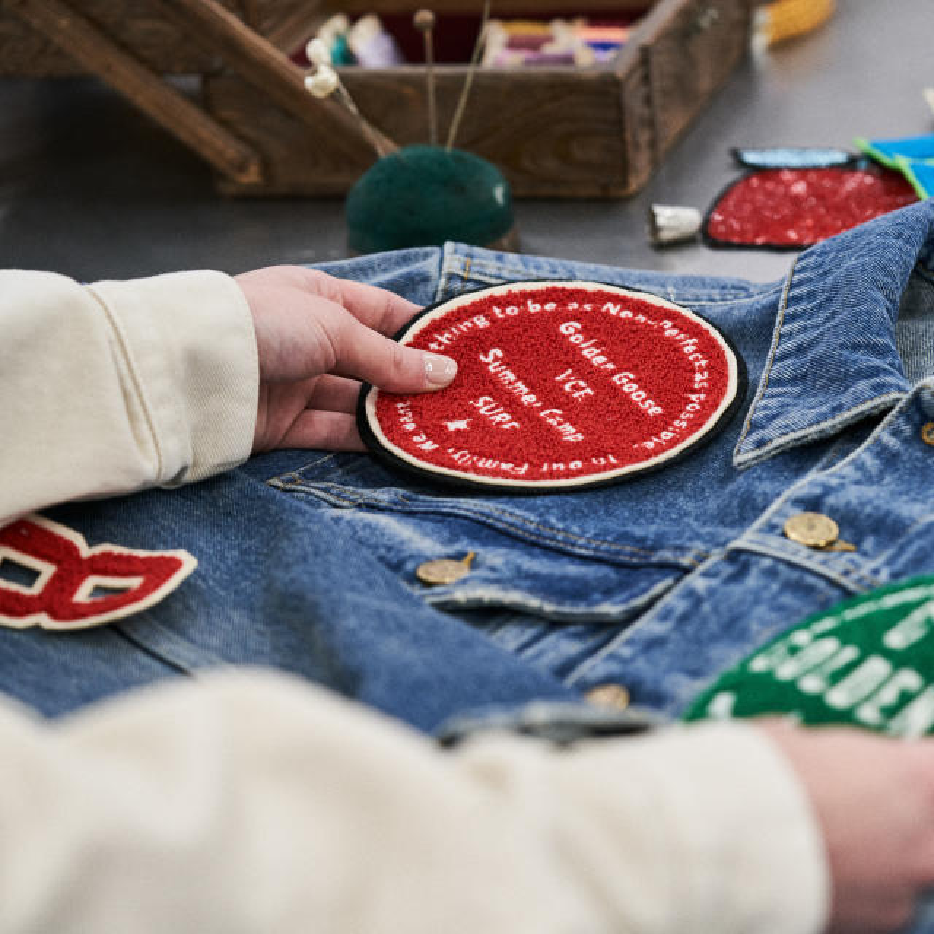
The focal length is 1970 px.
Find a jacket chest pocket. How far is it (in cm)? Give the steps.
Pixel: (491, 549)
Endpoints: (269, 482), (663, 593)
Apparent size = sqrt((663 - 269)^2 + (593 - 482)^2) = 409 px
Actual size ≈ 10.8 cm
Distance = focal length * actual size / apparent size = 1970 * 10.8 / 409 = 52.0 cm
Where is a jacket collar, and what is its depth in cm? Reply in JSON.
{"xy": [866, 311], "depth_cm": 56.9}
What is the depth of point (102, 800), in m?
0.38
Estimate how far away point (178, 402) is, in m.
0.53
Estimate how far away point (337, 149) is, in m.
0.81
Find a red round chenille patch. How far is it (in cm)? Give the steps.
Pixel: (558, 387)
Endpoints: (359, 413), (742, 367)
Apparent size = sqrt((742 - 359)^2 + (413 - 367)^2) = 386 px
Actual size ≈ 11.2 cm
Distance = focal length * actual size / apparent size = 1970 * 11.2 / 386 = 57.2 cm
